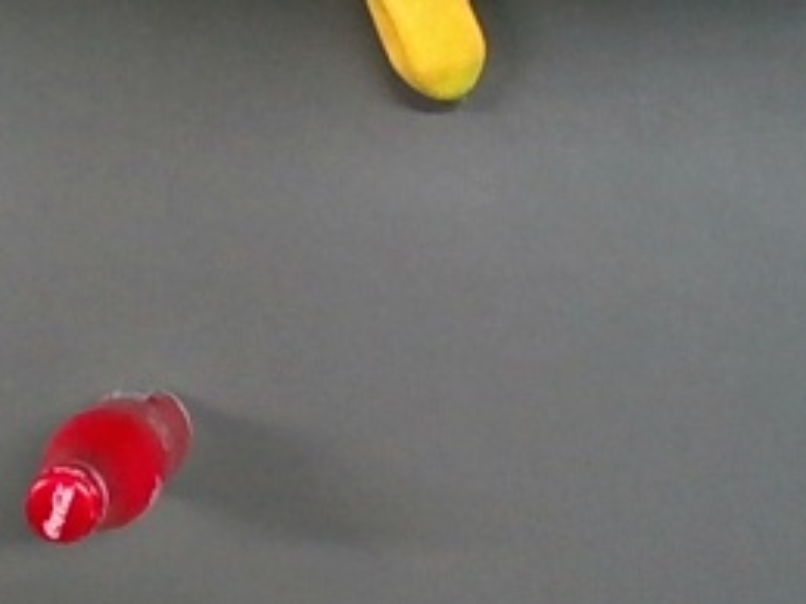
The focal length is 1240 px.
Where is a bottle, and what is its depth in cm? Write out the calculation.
Position in the image: (107, 468)
Endpoints: (79, 412), (133, 521)
Size in pixels = sqrt((133 - 79)**2 + (521 - 412)**2) = 122 px
Actual size ~ 5.4 cm
Distance from the camera = focal length * actual size / size in pixels = 1240 * 5.4 / 122 = 54.9 cm
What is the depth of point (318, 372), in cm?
62.8
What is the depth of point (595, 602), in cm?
62.7
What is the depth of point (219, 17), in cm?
62.4
